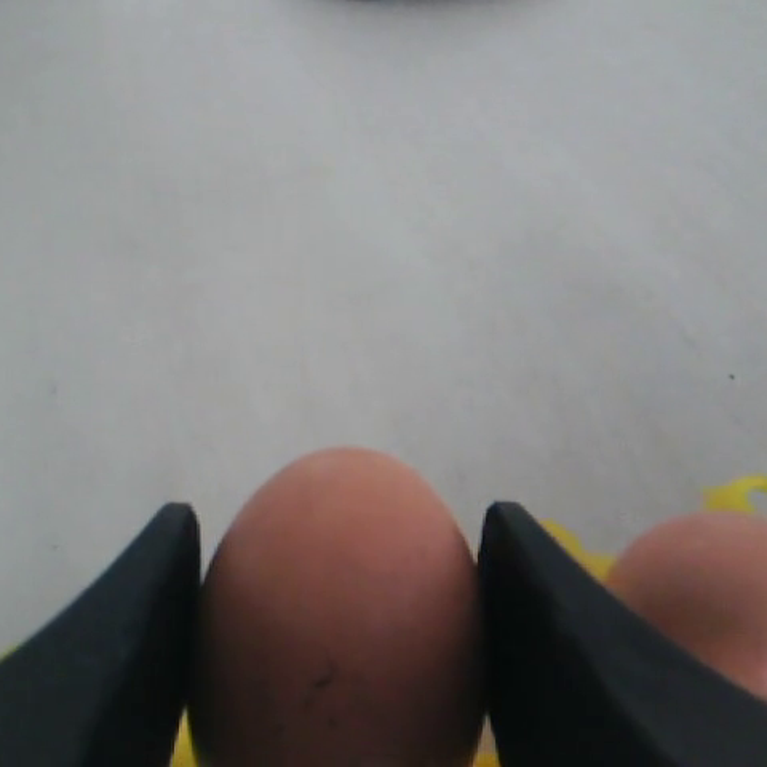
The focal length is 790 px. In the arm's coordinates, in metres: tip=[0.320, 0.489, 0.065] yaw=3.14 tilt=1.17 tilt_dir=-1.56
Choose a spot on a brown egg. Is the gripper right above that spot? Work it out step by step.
Brown egg: at (339, 659)
Going straight down, the gripper lands at: (342, 560)
Error right in the picture ≈ 0.000 m
Error up in the picture ≈ -0.024 m
Picture right, in the arm's axes = (cos(yaw), sin(yaw)) = (cos(3.14), sin(3.14)) = (-1.000, 0.002)
Picture up, in the arm's axes = (-sin(yaw), cos(yaw)) = (-0.002, -1.000)
Move = error right · picture right + error up · picture up = 0.000 · (-1.000, 0.002) + (-0.024) · (-0.002, -1.000) = (0.000, 0.024) m
Goal = tip + move = (0.320, 0.489) + (0.000, 0.024) = (0.320, 0.513) m
Distance to move = √(0.000² + 0.024²) = 0.024 m
Lined up (within 0.02 m)? 0.024 ≥ 0.02, so no
